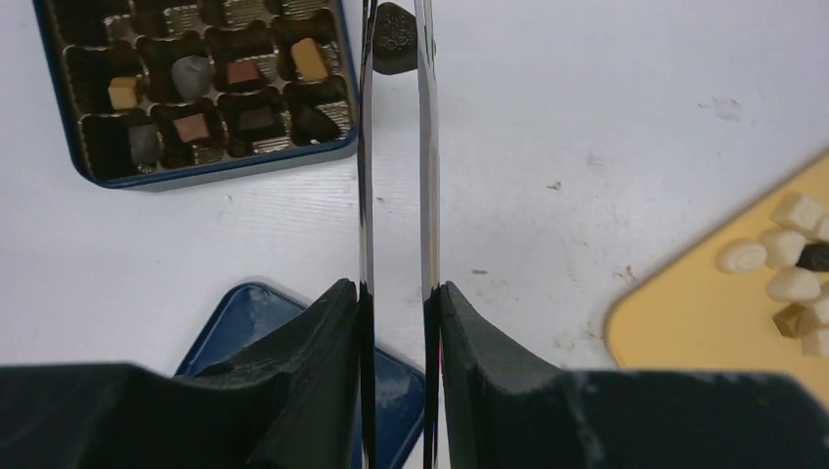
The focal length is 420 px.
- Which side of the cream cube at pixel 799,212 would you tap to send it toward the middle of the picture, left or right?
- Right.
- With columns numbered from the left edge, is the column shift that would bring the yellow tray at pixel 692,322 to the centre negative or positive?
- Negative.
- During a left-to-right gripper sweep in the camera's view, is the cream cube at pixel 799,212 reached before or after the gripper's present spot?
- After.
- Imagine arms parked at each side of the frame. Which arm, left or right, would need to stretch more to reach the yellow tray at pixel 692,322?
- Left.
